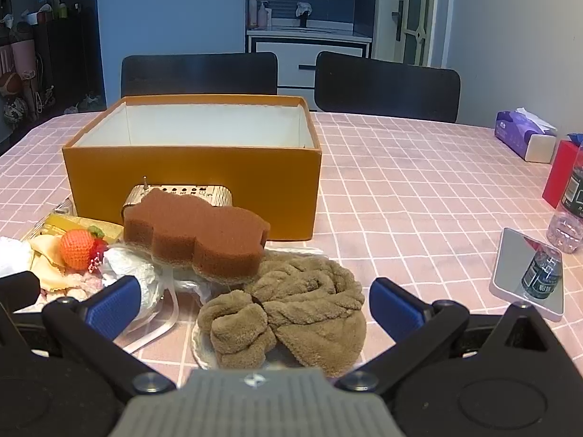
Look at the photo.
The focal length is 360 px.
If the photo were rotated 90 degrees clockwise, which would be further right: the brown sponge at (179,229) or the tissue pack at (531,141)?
the tissue pack

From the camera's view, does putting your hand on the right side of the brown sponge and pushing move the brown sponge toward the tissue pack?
no

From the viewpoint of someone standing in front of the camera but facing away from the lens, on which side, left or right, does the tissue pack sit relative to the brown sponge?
right

